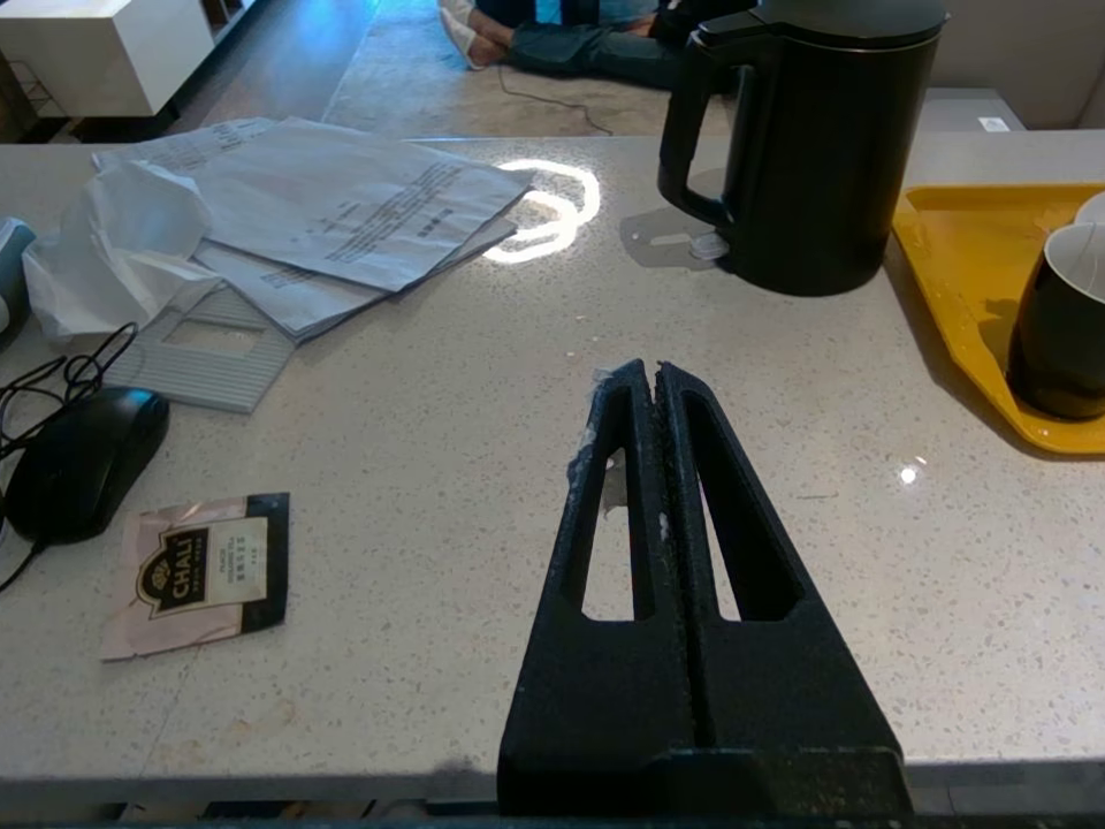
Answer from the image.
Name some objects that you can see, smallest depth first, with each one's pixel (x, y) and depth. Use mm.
- tea bag packet: [199, 572], 407 mm
- black computer mouse: [71, 478], 428 mm
- black electric kettle: [832, 91], 463 mm
- crumpled white tissue: [120, 255], 567 mm

